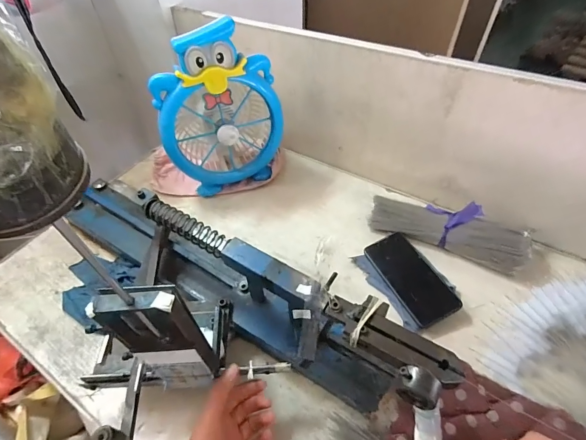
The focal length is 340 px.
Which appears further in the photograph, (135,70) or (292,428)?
(135,70)

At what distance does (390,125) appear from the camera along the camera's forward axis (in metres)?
0.608

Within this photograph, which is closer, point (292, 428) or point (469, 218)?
point (292, 428)

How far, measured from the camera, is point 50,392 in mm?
501

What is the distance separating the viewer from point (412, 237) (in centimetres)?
61.4

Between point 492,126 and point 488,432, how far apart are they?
16.59 inches

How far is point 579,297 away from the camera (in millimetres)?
474

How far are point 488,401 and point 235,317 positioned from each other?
0.330m

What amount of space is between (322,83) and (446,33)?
0.816 m

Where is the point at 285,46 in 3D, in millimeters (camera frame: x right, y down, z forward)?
(-14, -328, 633)

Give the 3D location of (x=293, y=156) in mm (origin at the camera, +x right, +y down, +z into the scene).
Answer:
(0, -143, 762)

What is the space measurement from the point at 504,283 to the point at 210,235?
455 millimetres

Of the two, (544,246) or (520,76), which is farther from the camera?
(544,246)

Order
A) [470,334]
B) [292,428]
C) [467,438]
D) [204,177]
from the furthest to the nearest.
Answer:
[204,177], [470,334], [292,428], [467,438]

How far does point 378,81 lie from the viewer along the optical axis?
1.869ft

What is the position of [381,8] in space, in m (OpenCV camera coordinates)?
(0.349, -0.829, 1.319)

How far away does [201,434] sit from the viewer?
0.338m

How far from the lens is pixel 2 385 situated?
72.7 cm

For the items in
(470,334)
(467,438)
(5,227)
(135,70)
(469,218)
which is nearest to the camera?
(5,227)

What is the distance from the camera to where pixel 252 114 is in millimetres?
743

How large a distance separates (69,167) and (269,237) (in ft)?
1.633

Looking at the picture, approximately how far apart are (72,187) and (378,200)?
1.763 feet

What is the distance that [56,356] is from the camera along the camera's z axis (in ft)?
1.675
